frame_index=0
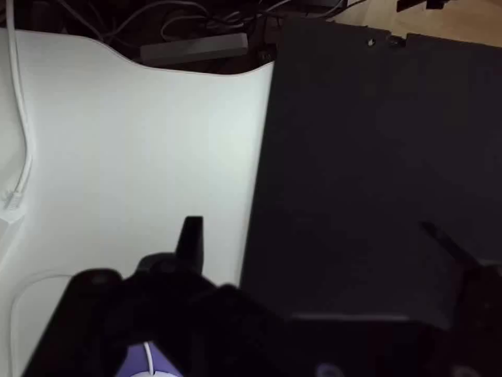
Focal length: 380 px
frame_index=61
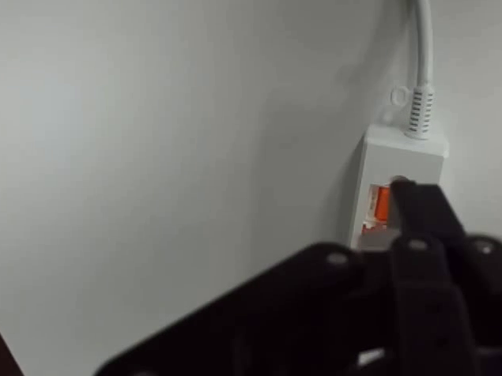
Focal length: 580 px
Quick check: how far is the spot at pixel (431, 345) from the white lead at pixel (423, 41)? approximately 26.9 cm
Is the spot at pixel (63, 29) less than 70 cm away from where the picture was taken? yep
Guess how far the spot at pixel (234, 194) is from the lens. approximately 39.6 cm
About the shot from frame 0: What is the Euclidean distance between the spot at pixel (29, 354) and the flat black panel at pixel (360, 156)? approximately 61.5 cm
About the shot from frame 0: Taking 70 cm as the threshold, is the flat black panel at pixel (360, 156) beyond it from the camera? nope
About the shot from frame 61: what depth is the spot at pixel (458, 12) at approximately 31.8 cm
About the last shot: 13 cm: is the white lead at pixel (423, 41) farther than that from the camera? yep
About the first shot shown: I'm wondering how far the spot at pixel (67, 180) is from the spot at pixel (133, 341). approximately 48.1 cm
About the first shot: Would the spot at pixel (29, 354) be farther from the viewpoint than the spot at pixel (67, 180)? yep
